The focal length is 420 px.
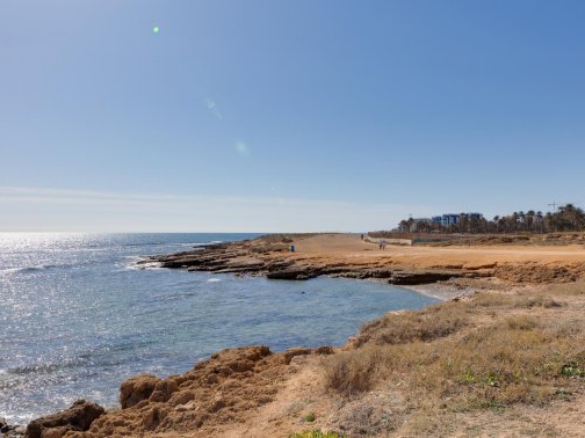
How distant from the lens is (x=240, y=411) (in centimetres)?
956

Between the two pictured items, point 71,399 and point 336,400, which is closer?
point 336,400

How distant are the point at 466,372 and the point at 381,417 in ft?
7.63

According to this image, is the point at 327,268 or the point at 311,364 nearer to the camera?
the point at 311,364

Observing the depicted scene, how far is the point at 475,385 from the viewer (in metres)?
8.02

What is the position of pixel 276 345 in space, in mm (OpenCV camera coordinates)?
(-709, 5752, 19154)

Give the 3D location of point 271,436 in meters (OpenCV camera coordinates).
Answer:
(-0.39, 3.98, 7.74)

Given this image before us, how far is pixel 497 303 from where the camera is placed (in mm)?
16133

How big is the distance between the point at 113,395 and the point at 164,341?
266 inches

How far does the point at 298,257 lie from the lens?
6012 cm

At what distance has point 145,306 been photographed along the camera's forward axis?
32274 mm

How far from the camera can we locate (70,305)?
3457 centimetres

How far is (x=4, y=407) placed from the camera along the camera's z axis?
1399 cm

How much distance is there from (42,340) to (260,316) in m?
12.1

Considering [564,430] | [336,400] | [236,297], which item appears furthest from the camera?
[236,297]

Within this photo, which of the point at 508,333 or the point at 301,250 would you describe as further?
the point at 301,250

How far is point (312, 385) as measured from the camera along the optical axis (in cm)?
1018

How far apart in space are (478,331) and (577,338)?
7.31ft

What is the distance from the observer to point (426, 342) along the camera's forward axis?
12.0 metres

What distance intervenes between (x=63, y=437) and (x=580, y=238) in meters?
77.8

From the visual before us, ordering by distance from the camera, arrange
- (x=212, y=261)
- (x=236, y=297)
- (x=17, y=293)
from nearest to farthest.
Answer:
(x=236, y=297)
(x=17, y=293)
(x=212, y=261)

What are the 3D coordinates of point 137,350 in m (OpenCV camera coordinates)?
(-7.25, 6.18, 19.86)

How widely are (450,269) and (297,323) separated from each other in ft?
71.9
